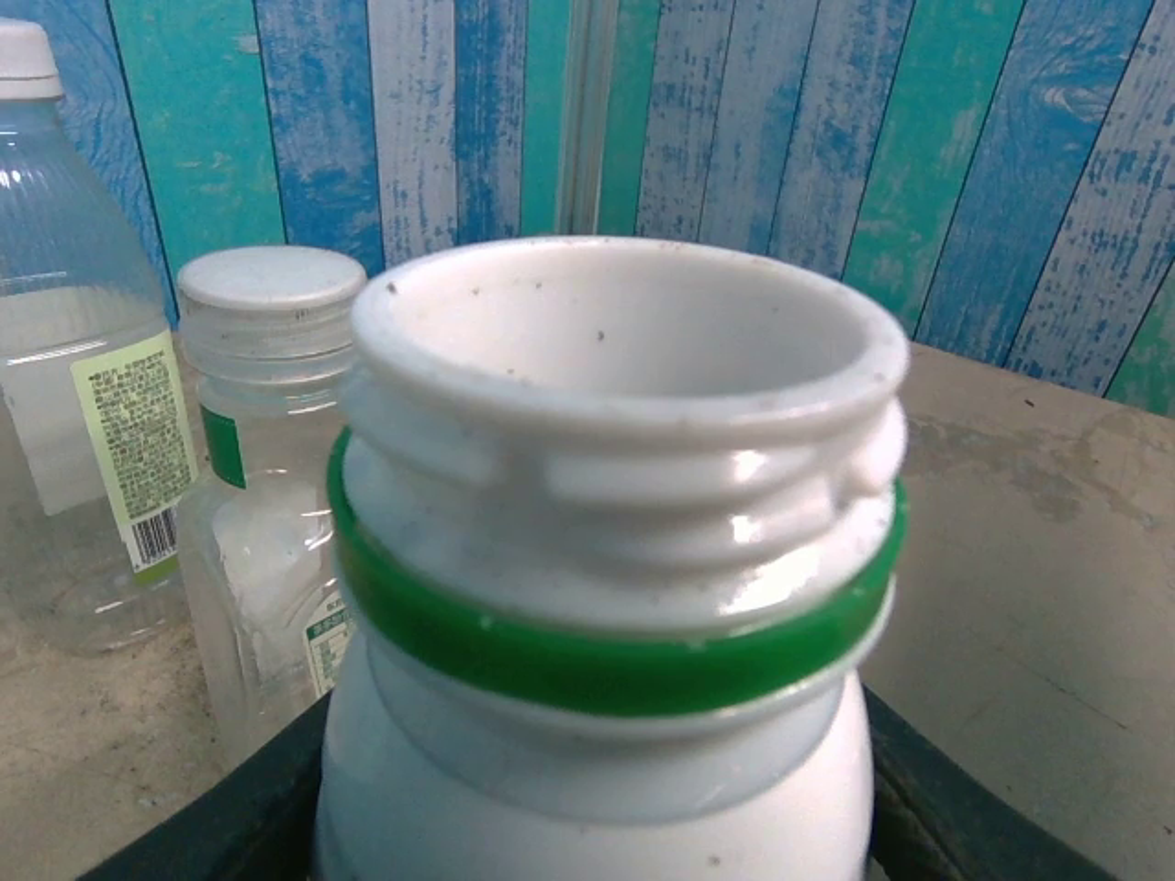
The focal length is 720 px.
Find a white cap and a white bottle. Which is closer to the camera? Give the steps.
White cap: pixel (267, 307), depth ≈ 14.3 cm
White bottle: pixel (621, 514), depth ≈ 5.0 cm
Compare the depths: 5.0 < 14.3
Answer: white bottle
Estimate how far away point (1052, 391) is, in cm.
55.5
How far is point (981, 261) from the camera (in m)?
0.621
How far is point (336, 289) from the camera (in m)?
0.152
